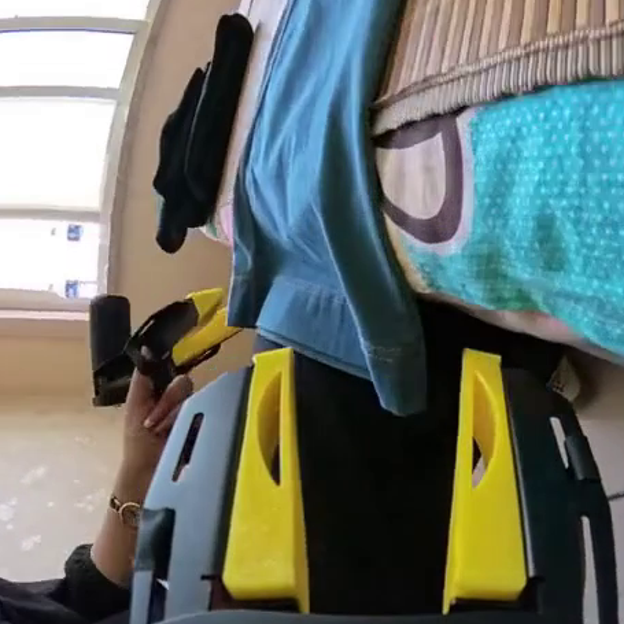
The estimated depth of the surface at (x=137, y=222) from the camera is 130.4 centimeters.
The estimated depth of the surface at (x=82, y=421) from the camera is 116.6 centimeters.
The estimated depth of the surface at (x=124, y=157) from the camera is 123.2 centimeters.
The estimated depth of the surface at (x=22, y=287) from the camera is 129.1 centimeters.
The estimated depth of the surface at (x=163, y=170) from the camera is 63.5 centimeters.
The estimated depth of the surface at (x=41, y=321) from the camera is 123.2 centimeters.
